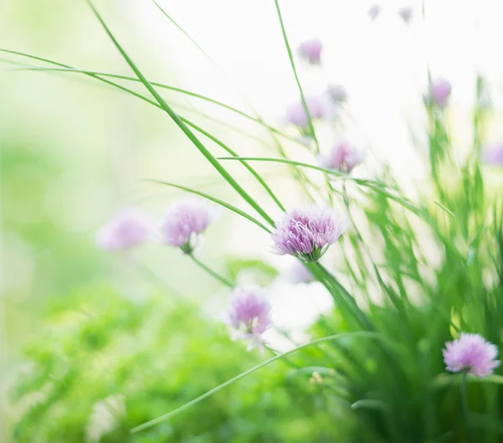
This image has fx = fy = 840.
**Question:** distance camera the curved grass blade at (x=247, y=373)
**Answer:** Roughly 35.6 cm from the viewpoint.

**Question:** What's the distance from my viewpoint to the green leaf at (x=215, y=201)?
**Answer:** Its depth is about 36.1 cm.

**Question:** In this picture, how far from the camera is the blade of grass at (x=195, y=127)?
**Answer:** The blade of grass at (x=195, y=127) sits about 36.3 cm away.

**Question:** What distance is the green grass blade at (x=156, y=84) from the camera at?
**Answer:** Depth: 37.2 cm.

